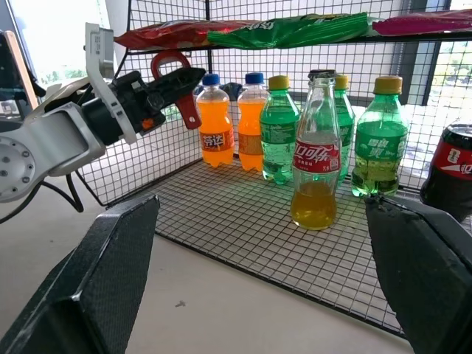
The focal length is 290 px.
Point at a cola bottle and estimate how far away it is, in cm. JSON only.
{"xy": [317, 164], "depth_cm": 30.3}
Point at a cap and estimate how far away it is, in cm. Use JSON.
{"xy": [387, 85], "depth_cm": 32.9}
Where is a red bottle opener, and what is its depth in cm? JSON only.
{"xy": [186, 105], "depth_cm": 34.6}
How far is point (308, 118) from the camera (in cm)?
30.5
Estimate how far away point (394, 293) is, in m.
0.08
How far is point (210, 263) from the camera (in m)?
0.30
